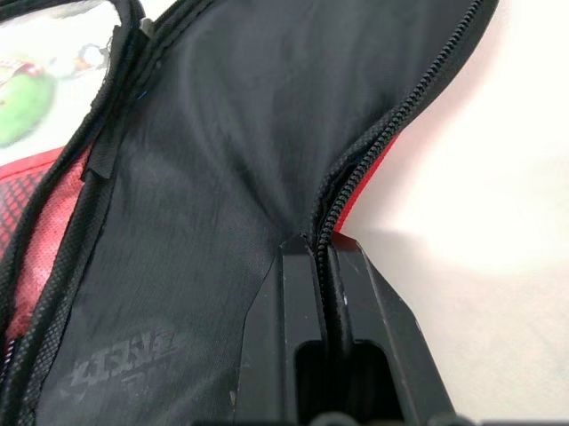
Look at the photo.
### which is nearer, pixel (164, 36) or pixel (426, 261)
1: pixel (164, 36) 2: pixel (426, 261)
2

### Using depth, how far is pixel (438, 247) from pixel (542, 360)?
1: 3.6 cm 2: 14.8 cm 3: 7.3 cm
1

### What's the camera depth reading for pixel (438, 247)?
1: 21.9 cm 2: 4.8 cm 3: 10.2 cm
3

